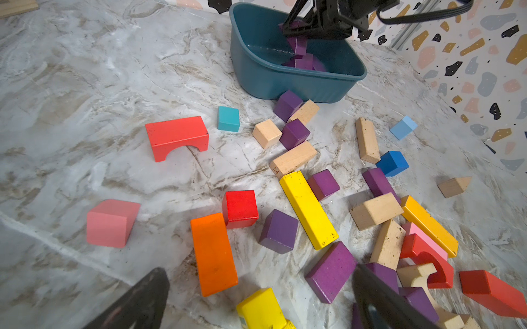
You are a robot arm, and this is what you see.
**What's the approach distance from the fingertips to the flat orange wooden bar at <212, 254>?
A) 0.045 m
B) 0.071 m**
A)

**How far sideways must you move the gripper to be aligned with the flat orange wooden bar at <212, 254>?
A) left by 0.041 m
B) right by 0.041 m**
A)

